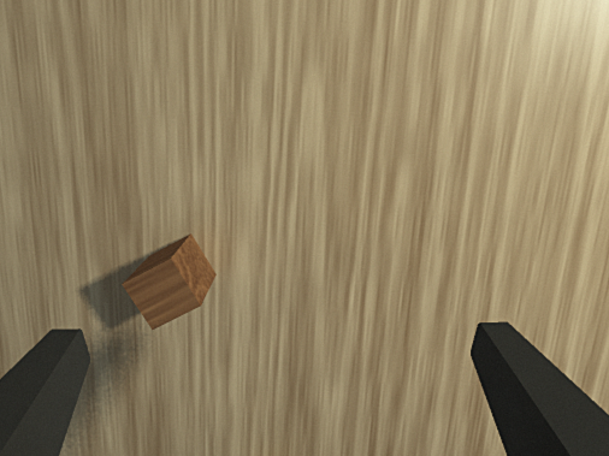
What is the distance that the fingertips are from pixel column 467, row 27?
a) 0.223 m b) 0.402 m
a
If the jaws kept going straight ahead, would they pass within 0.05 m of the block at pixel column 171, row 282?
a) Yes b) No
b
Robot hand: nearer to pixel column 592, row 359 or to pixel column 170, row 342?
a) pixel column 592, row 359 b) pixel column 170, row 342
b
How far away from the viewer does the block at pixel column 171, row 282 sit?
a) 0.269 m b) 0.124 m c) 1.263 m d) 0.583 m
a
